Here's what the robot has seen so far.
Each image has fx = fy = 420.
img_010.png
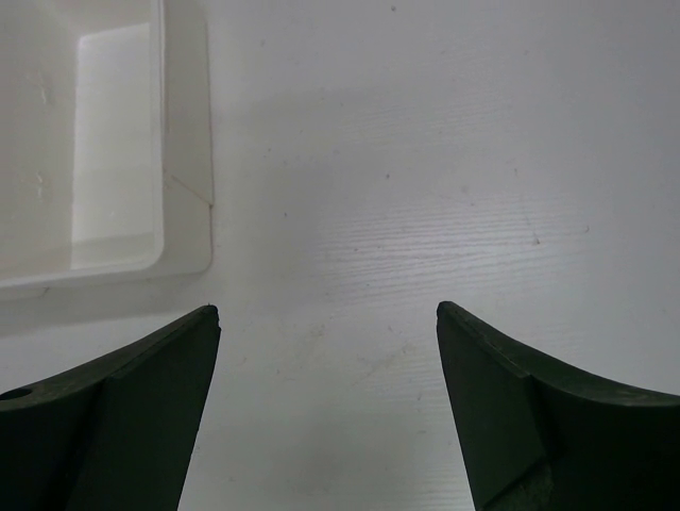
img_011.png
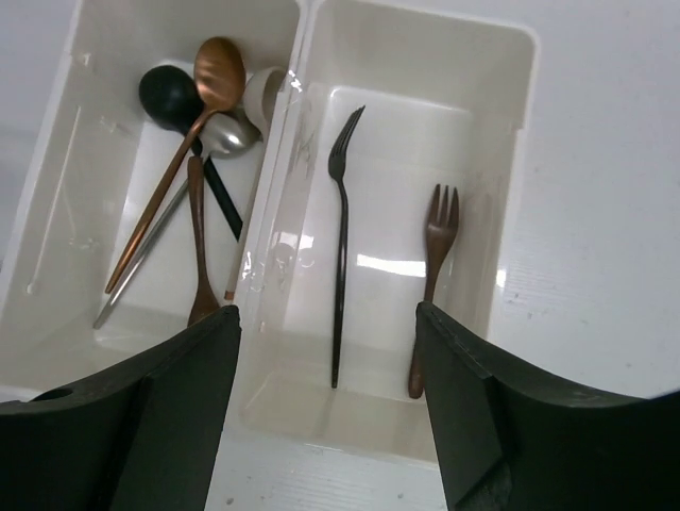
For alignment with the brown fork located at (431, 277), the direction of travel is right.
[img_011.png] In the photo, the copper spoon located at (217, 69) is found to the left of the gripper.
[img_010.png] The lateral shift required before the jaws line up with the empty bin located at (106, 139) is 0.201 m left.
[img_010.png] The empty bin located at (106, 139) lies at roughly 0.367 m from the camera.
